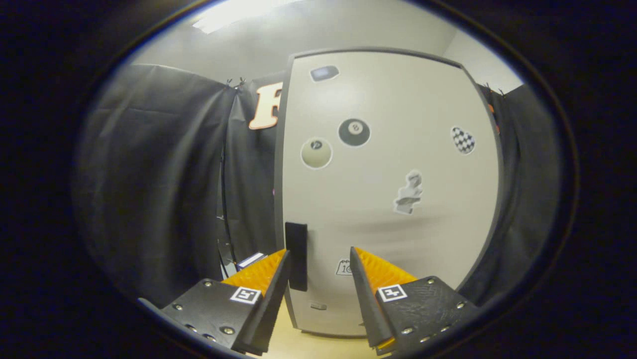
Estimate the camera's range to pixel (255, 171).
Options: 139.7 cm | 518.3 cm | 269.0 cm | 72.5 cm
72.5 cm
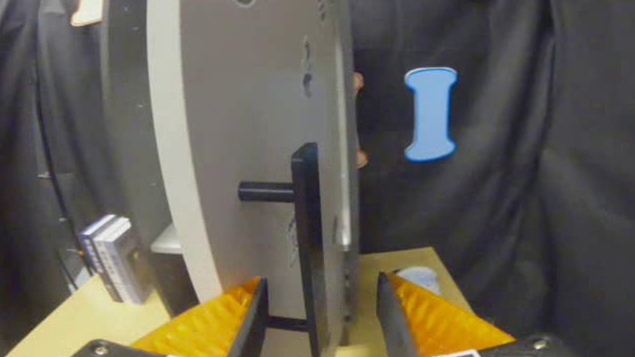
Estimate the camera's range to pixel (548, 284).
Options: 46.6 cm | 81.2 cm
81.2 cm
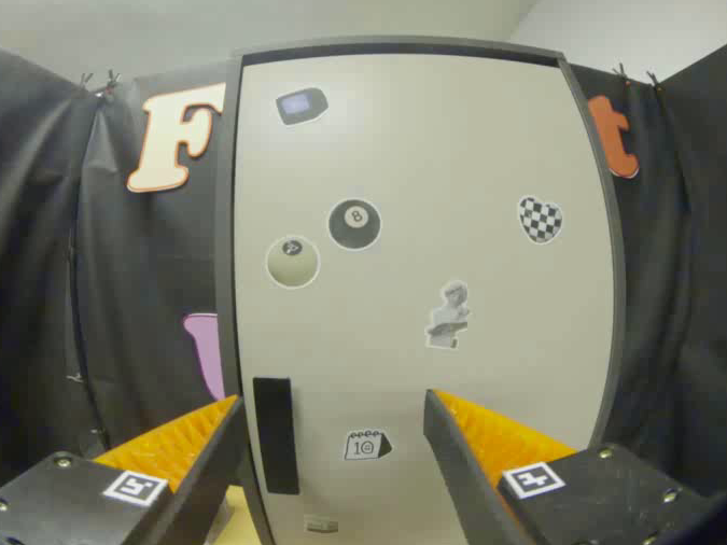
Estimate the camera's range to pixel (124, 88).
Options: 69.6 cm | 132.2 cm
69.6 cm
